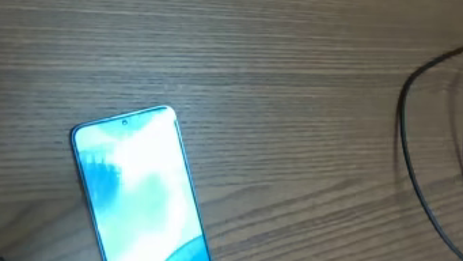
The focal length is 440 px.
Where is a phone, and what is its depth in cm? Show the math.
Location: (131, 157)
Opposite edges: (97, 235), (197, 209)
Size in pixels = √((197 - 97)² + (235 - 209)²) = 103 px
Actual size ≈ 7.3 cm
Distance = focal length × actual size / size in pixels = 440 × 7.3 / 103 = 31.2 cm
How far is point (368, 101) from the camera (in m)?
0.41
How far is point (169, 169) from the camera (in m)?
0.32
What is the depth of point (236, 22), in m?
0.36
